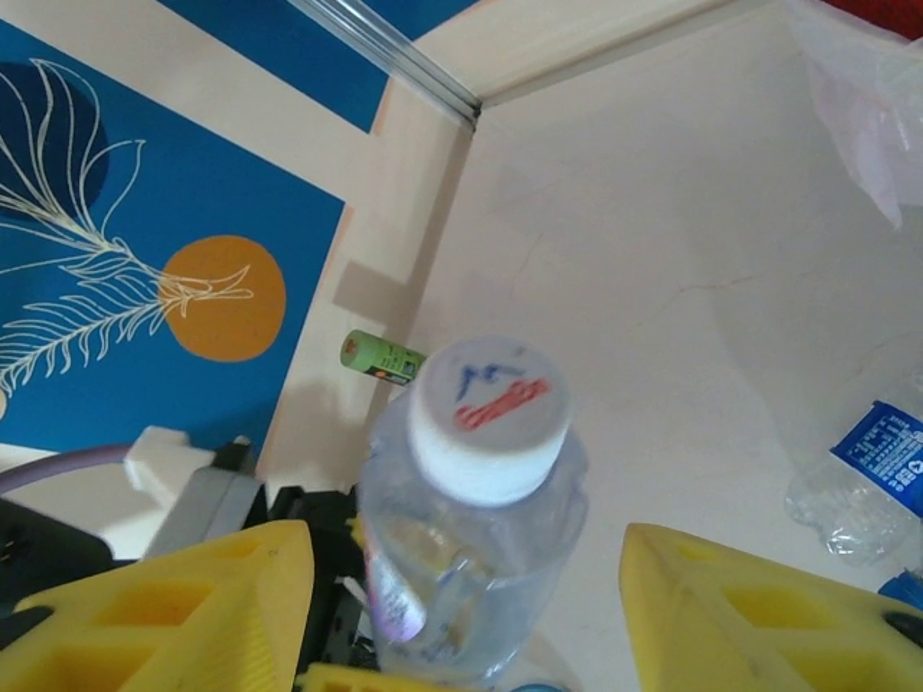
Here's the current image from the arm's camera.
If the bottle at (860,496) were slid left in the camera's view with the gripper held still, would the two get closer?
yes
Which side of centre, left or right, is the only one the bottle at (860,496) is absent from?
left
